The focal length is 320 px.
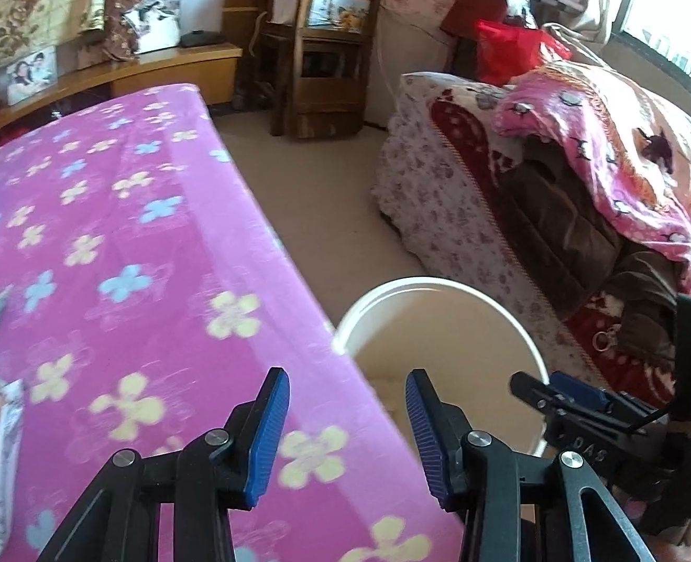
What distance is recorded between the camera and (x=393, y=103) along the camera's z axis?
1394 mm

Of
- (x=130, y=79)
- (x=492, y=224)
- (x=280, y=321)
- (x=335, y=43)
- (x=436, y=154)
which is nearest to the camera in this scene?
(x=280, y=321)

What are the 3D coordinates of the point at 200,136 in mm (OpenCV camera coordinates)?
(-193, -196, 372)

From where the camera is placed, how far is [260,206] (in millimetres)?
985

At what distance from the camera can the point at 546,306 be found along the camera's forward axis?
53.3cm

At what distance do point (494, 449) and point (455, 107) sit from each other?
27.35 inches

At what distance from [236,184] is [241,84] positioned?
4.790ft

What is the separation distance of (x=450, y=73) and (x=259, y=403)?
1.655 metres

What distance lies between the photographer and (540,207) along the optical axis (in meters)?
0.474

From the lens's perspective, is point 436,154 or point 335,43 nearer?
point 436,154

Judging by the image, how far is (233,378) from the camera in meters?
0.181

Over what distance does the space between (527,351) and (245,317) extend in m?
0.331

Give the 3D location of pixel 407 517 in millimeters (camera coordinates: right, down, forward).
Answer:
(35, 132, 144)

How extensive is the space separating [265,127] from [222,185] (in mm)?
1275

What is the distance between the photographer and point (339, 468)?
158 mm

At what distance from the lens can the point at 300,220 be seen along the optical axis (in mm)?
971

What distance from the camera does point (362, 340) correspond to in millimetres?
407

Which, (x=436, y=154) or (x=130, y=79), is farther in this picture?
(x=130, y=79)

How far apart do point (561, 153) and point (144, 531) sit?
0.640 meters

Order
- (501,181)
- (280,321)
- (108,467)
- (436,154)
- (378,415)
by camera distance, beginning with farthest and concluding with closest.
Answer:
(436,154) → (501,181) → (280,321) → (378,415) → (108,467)

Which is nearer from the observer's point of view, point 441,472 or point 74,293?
point 441,472

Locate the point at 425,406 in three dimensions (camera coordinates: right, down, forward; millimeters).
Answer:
(25, 39, 93)

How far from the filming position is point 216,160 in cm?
33.6
